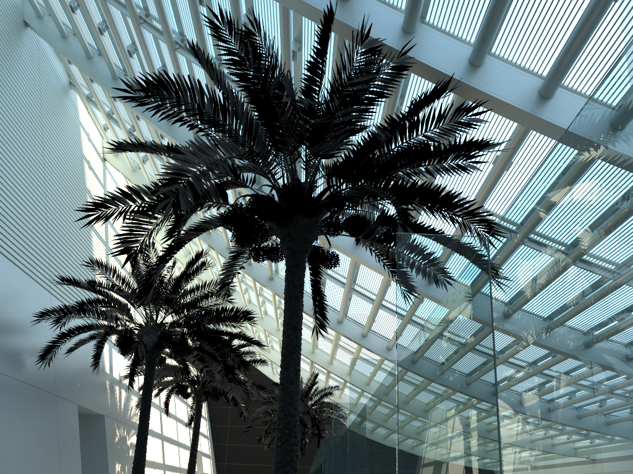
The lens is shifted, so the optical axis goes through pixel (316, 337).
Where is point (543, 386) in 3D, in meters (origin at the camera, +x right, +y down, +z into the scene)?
(0.92, 0.20, 2.19)

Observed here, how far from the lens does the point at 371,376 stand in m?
5.63

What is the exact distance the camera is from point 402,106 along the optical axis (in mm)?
8640

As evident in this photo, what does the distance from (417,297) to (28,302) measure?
11191mm

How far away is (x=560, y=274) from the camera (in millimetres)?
2085

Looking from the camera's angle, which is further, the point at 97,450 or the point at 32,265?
the point at 97,450

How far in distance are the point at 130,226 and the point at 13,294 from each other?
7.20m

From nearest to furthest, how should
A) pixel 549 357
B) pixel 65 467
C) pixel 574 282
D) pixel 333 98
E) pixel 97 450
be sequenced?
pixel 574 282, pixel 549 357, pixel 333 98, pixel 65 467, pixel 97 450

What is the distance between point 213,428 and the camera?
118 feet

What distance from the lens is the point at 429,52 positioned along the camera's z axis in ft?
22.4

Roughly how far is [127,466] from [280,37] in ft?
43.4

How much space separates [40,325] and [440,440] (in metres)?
11.7

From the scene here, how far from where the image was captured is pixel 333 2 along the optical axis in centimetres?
700

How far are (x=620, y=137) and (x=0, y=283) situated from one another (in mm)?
11466

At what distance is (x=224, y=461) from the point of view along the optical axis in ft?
116

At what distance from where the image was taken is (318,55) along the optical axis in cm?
622

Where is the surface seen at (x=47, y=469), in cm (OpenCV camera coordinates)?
(-564, 279, 1132)

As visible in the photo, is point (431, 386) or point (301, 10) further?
point (301, 10)

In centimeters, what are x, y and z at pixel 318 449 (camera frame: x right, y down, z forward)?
(5, 344, 1657)

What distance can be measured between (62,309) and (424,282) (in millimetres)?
9853

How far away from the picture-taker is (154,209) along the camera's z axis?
566 cm

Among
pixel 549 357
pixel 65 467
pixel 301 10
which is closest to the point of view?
pixel 549 357

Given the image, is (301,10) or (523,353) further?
(301,10)
